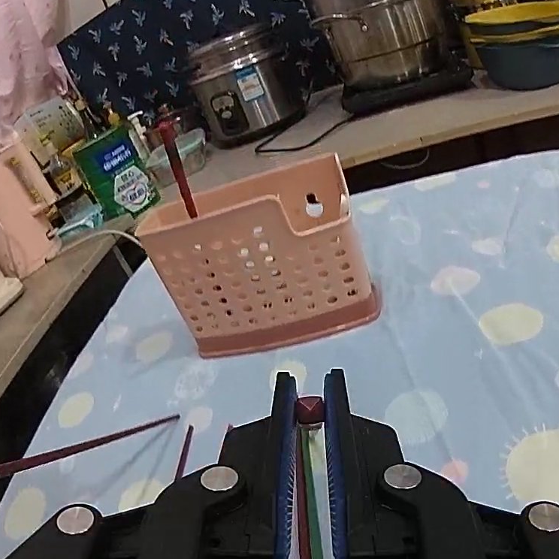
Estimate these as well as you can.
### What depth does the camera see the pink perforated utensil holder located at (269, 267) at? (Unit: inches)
The pink perforated utensil holder located at (269, 267) sits about 15.6in away.

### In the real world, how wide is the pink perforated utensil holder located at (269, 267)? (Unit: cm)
Best guess: 18.0cm.

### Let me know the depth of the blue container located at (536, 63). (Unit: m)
It's 0.710m away.

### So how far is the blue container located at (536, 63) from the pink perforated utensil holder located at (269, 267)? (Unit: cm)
Close to 65.6cm.

